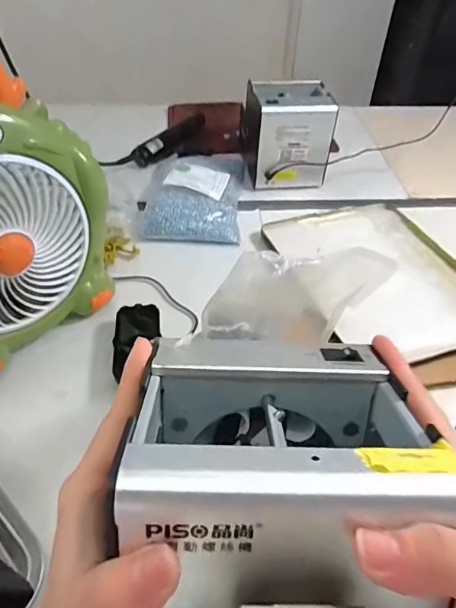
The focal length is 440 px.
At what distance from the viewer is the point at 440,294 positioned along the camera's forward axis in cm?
58.7

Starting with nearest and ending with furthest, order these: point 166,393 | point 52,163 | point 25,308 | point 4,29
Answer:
point 166,393 < point 52,163 < point 25,308 < point 4,29

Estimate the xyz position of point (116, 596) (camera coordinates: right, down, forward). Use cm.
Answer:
(-3.6, 9.3, 14.0)

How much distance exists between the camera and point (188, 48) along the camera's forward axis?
78.6 centimetres

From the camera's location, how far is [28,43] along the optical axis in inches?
24.66

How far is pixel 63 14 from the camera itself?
0.639 meters

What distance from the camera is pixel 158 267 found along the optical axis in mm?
640

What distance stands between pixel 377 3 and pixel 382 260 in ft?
6.144

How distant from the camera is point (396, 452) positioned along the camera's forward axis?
0.164 meters

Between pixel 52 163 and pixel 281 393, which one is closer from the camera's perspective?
pixel 281 393

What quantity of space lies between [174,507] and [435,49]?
2.094 metres

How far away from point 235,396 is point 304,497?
8.4 cm

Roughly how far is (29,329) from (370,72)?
2.029 metres

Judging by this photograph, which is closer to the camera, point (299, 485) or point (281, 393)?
point (299, 485)

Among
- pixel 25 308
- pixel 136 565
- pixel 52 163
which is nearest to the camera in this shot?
pixel 136 565

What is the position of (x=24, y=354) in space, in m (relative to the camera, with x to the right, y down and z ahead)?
(-0.237, 0.059, 0.513)

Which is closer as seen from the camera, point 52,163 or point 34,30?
point 52,163

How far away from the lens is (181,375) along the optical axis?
0.739 feet

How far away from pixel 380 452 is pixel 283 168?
0.643 m

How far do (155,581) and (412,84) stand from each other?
83.78 inches

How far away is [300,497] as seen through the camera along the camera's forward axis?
15.3cm

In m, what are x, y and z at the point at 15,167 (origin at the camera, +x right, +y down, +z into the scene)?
(-0.198, -0.127, 0.410)

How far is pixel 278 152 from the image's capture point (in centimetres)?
72.1
